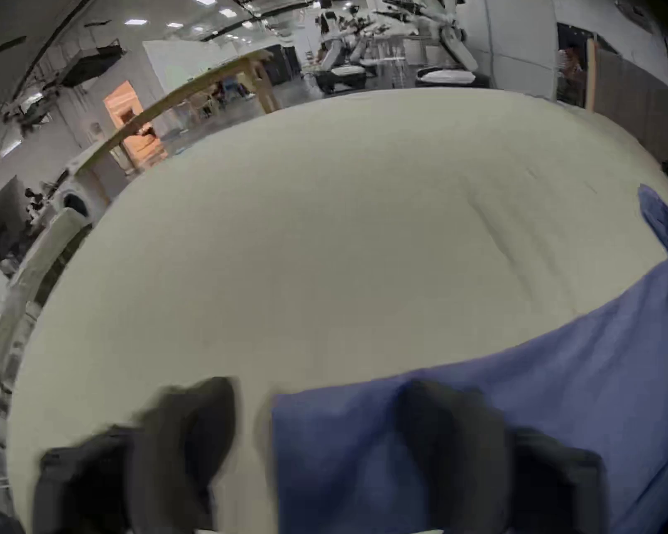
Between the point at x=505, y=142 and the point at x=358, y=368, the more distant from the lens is the point at x=505, y=142.
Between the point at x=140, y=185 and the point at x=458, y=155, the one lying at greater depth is the point at x=140, y=185.
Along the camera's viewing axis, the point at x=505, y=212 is 166 mm out.
